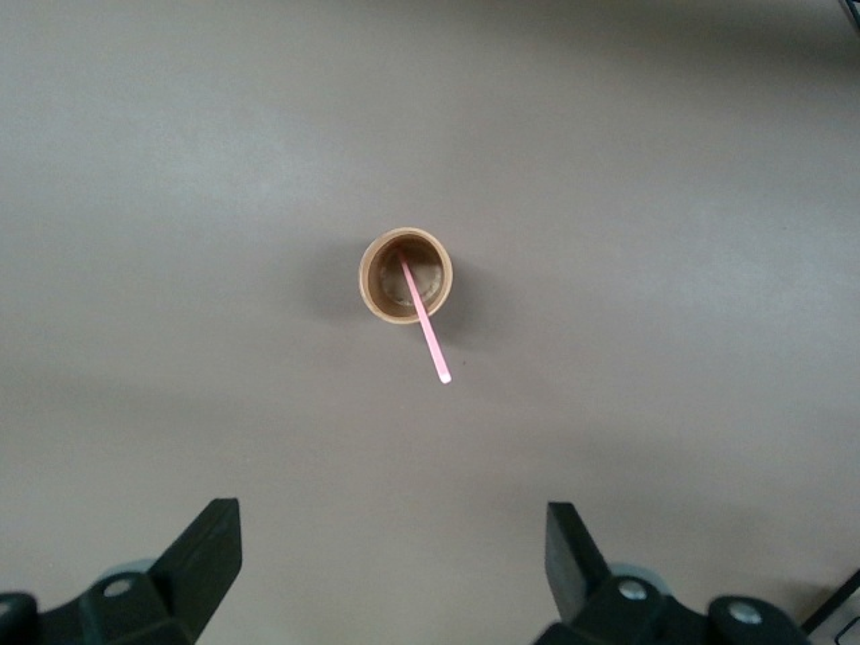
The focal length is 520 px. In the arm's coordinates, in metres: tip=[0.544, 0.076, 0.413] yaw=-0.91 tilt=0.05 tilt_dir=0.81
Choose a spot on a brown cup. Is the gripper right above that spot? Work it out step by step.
Brown cup: at (427, 276)
Going straight down, the gripper lands at: (423, 353)
Offset right in the picture ≈ 0.007 m
Offset up in the picture ≈ 0.086 m
Picture right, in the arm's axes = (cos(yaw), sin(yaw)) = (cos(-0.91), sin(-0.91)) = (0.614, -0.790)
Picture up, in the arm's axes = (-sin(yaw), cos(yaw)) = (0.790, 0.614)
Move = offset right × picture right + offset up × picture up = 0.007 × (0.614, -0.790) + 0.086 × (0.790, 0.614) = (0.072, 0.047) m
Goal = tip + move = (0.544, 0.076) + (0.072, 0.047) = (0.616, 0.123) m
Distance to move = √(0.072² + 0.047²) = 0.086 m
Lined up (within 0.02 m)? 0.086 ≥ 0.02, so no
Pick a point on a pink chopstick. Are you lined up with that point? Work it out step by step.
Pink chopstick: at (444, 372)
Going straight down, the gripper lands at: (423, 353)
Offset right in the picture ≈ 0.019 m
Offset up in the picture ≈ 0.010 m (measured parallel to the ground, though from here the point appears below the landing spot)
Picture right, in the arm's axes = (cos(yaw), sin(yaw)) = (cos(-0.91), sin(-0.91)) = (0.614, -0.790)
Picture up, in the arm's axes = (-sin(yaw), cos(yaw)) = (0.790, 0.614)
Move = offset right × picture right + offset up × picture up = 0.019 × (0.614, -0.790) + 0.010 × (0.790, 0.614) = (0.020, -0.009) m
Goal = tip + move = (0.544, 0.076) + (0.020, -0.009) = (0.564, 0.067) m
Distance to move = √(0.020² + (-0.009)²) = 0.022 m
Lined up (within 0.02 m)? 0.022 ≥ 0.02, so no
